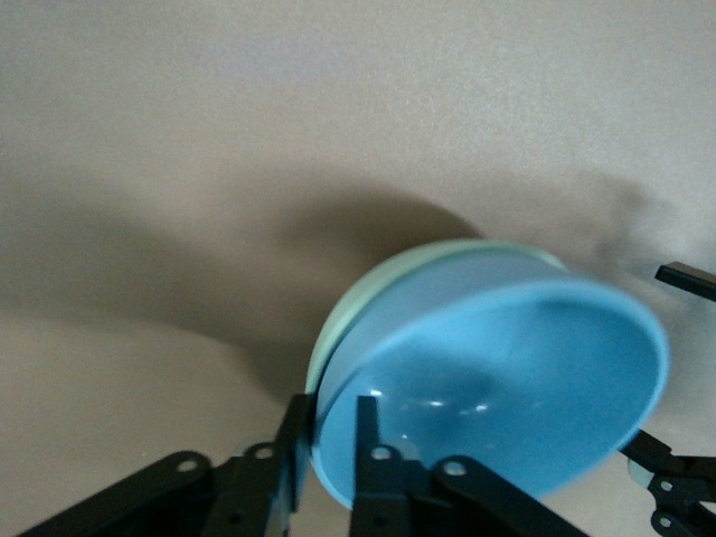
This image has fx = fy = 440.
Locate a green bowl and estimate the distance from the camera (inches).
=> (364, 300), 6.5in
